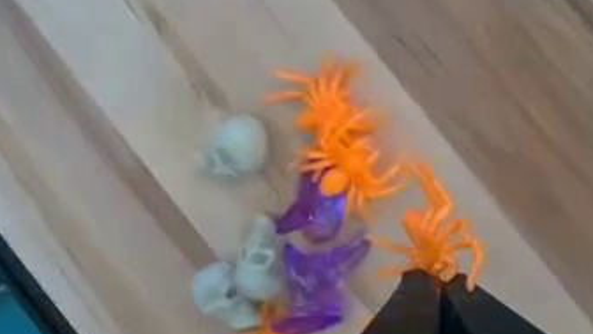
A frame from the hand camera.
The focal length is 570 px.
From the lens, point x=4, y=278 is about 26.9 centimetres away.
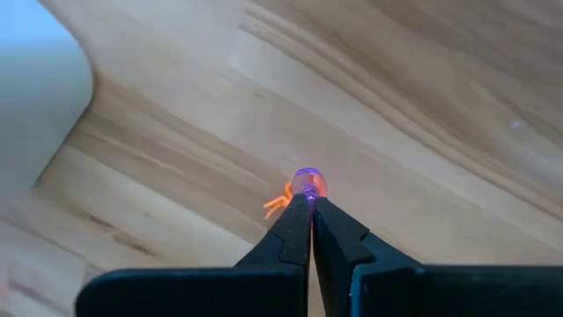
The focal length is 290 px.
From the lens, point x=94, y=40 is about 13.5 centimetres away.
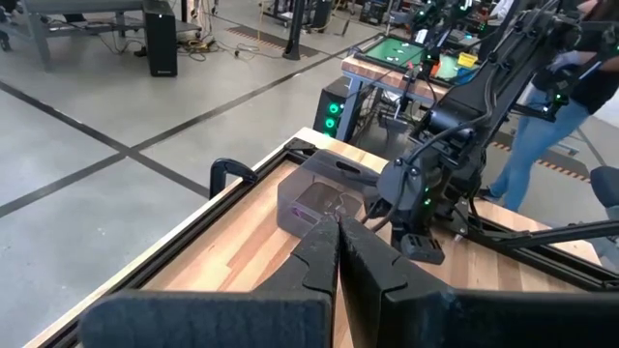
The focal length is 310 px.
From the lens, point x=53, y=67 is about 275.5 centimetres away.
